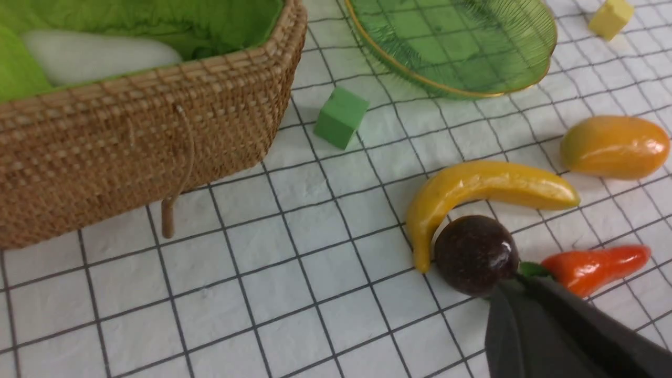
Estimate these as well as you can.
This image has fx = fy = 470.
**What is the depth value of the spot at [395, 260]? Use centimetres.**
Its depth is about 39.6 centimetres.

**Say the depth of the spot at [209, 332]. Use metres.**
Roughly 0.334 metres from the viewpoint.

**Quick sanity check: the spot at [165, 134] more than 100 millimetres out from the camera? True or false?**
true

